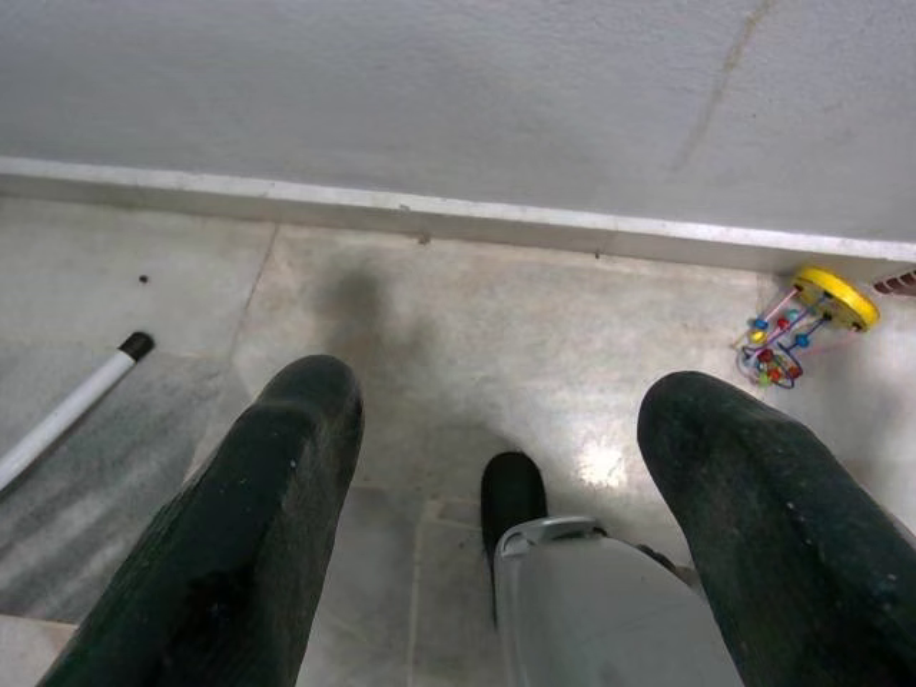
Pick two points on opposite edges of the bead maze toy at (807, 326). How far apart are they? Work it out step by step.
Physical span: about 13.8 cm
Edges: (753, 381), (849, 285)
Span in pixels = sqrt((849 - 753)^2 + (381 - 285)^2) = 136 px
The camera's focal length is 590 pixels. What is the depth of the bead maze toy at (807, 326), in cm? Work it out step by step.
Depth = focal length * physical span / span in pixels = 590 * 13.8 / 136 = 59.9 cm
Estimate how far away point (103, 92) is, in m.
0.47
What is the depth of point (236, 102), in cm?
45.7
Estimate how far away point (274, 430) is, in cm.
7.2
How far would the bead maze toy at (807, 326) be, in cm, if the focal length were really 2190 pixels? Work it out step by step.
Depth = focal length * physical span / span in pixels = 2190 * 13.8 / 136 = 222.2 cm
